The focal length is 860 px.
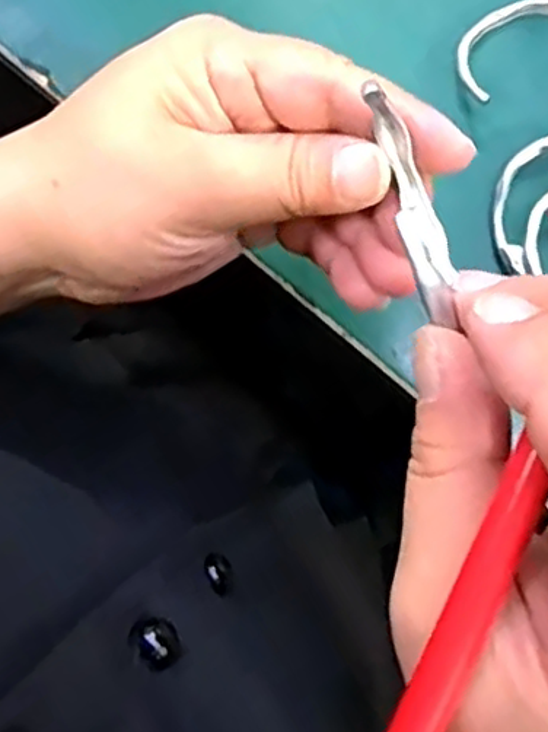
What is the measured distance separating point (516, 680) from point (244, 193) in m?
0.128

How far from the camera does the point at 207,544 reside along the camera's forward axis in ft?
0.858

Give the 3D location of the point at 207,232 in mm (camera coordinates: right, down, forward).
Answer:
(-16, -35, 225)

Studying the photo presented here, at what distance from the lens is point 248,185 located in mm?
216

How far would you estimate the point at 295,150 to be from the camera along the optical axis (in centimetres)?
21.8

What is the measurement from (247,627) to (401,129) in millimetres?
140

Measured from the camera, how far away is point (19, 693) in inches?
7.18

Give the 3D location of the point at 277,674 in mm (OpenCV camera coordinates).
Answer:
(3, 80, 240)

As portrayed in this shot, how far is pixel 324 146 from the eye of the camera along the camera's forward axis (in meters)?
0.218

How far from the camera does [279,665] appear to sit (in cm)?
24.4

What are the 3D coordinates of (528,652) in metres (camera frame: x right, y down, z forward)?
(0.045, 0.050, 0.153)

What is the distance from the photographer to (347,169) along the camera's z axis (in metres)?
0.218

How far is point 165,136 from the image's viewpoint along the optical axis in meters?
0.216

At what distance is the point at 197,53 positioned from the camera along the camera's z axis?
219 millimetres
